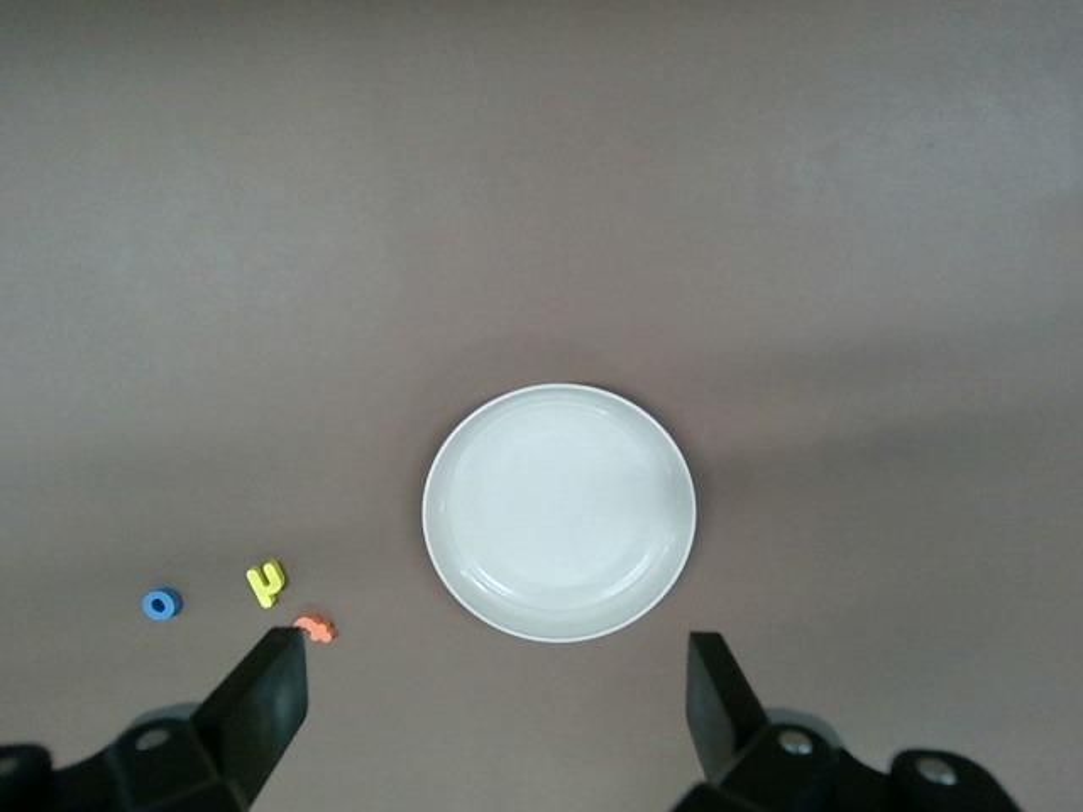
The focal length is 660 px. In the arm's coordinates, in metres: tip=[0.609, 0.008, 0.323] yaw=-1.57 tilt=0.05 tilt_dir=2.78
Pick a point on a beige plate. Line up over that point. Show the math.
Beige plate: pixel (559, 511)
Where the gripper would land: (534, 418)
Gap right in the picture ~ 0.017 m
Gap up in the picture ~ -0.072 m
Picture right, in the arm's axes = (cos(yaw), sin(yaw)) = (cos(-1.57), sin(-1.57)) = (0.001, -1.000)
Picture up, in the arm's axes = (-sin(yaw), cos(yaw)) = (1.000, 0.001)
Move = gap right * picture right + gap up * picture up = 0.017 * (0.001, -1.000) + (-0.072) * (1.000, 0.001) = (-0.072, -0.017) m
New position = tip + move = (0.609, 0.008) + (-0.072, -0.017) = (0.537, -0.009) m
Distance to move = sqrt((-0.072)**2 + (-0.017)**2) = 0.074 m
Lined up already (within 0.02 m)? 0.074 >= 0.02, so no
